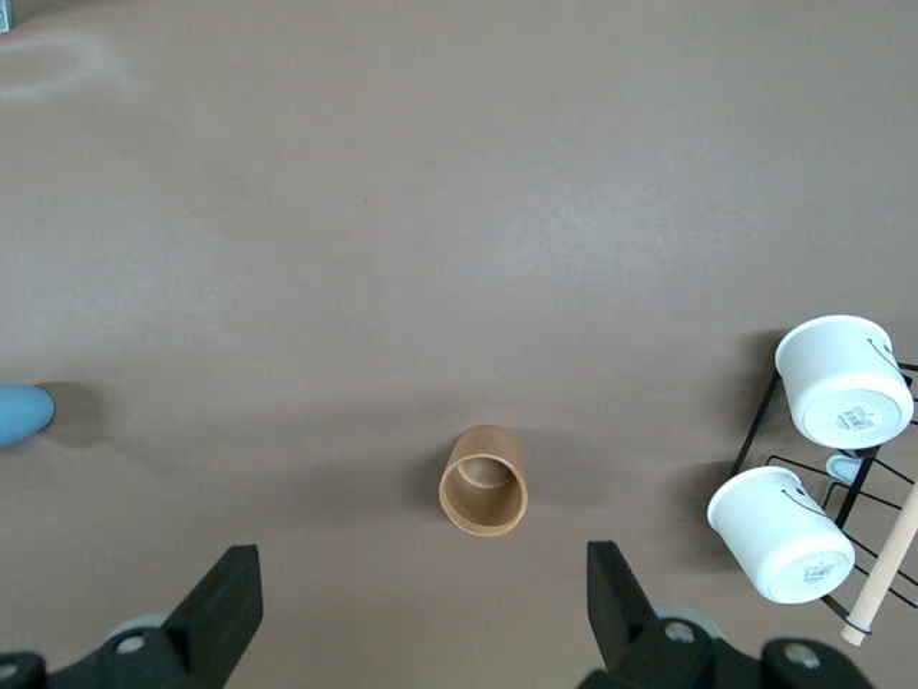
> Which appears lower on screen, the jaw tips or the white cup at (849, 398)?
the jaw tips
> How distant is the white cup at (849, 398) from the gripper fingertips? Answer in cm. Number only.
44.3
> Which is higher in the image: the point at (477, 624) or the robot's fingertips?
the robot's fingertips
